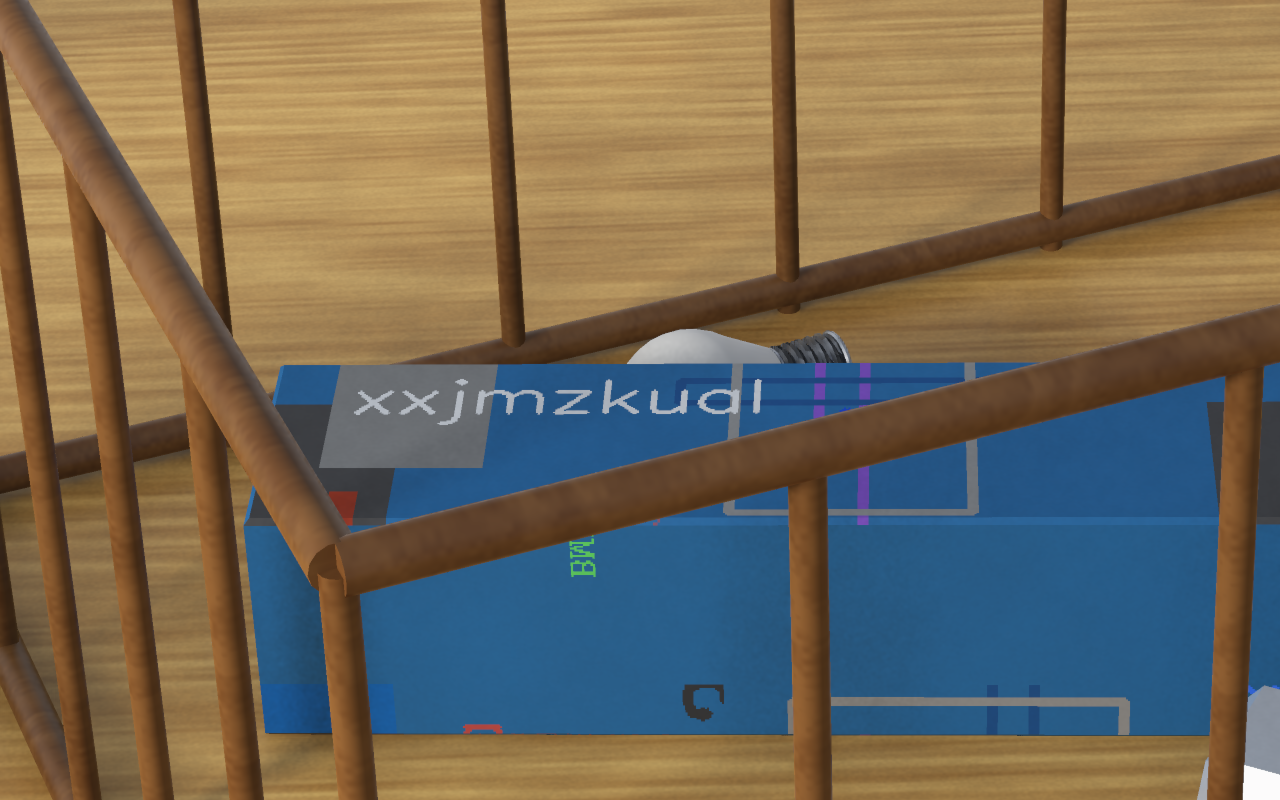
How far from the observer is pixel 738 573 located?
61.3cm

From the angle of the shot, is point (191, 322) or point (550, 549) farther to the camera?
point (550, 549)

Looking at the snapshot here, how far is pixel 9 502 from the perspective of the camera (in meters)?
0.690

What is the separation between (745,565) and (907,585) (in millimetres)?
24

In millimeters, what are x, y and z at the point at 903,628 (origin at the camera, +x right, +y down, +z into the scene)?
(38, 33, 617)

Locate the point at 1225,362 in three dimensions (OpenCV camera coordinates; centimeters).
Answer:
(6.1, -0.4, 44.2)

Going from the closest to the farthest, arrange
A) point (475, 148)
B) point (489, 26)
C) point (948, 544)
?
point (948, 544) → point (489, 26) → point (475, 148)

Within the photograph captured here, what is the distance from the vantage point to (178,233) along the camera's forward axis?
76.2 cm

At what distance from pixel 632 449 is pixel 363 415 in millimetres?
42

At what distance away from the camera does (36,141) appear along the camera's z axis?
79.3 centimetres

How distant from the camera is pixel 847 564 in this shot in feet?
2.006

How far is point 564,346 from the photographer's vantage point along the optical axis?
715 mm

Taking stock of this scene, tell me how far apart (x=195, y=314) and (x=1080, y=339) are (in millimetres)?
295

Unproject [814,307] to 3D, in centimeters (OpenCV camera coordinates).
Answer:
(3.0, -1.6, 73.2)

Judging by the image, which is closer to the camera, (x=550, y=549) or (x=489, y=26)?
(x=550, y=549)

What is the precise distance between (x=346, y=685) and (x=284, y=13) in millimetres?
427

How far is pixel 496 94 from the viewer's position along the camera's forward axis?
68.7 centimetres

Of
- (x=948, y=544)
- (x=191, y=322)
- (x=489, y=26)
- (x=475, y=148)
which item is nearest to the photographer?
(x=191, y=322)

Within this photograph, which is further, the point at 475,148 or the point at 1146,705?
the point at 475,148

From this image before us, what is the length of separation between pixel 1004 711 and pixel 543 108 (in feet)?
0.696

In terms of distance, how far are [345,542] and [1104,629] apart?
0.733ft

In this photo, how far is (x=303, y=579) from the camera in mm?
618

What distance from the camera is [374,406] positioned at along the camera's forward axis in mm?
638
